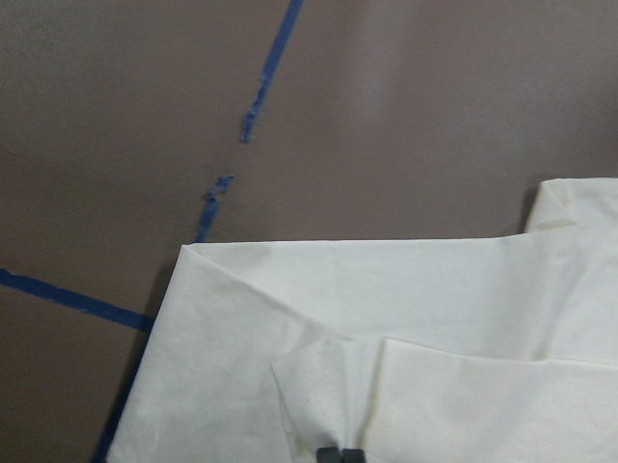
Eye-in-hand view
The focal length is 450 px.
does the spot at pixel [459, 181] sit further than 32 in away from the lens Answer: No
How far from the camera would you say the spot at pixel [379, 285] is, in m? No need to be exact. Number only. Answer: 0.32
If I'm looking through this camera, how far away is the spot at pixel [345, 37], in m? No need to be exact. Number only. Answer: 0.37
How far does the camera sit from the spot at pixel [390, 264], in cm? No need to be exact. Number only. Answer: 33
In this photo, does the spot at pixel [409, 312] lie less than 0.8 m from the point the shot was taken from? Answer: Yes
